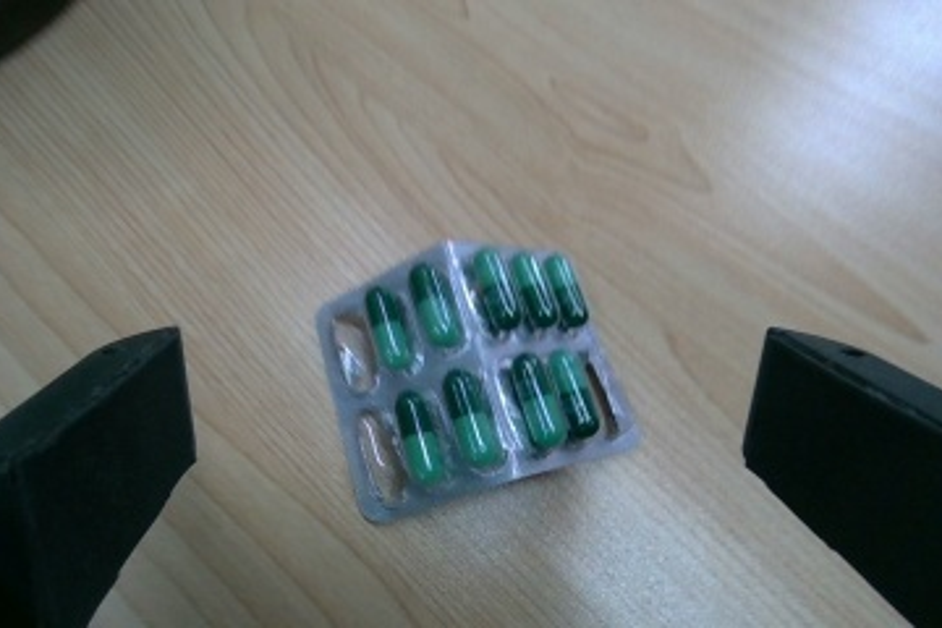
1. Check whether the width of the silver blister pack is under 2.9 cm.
no
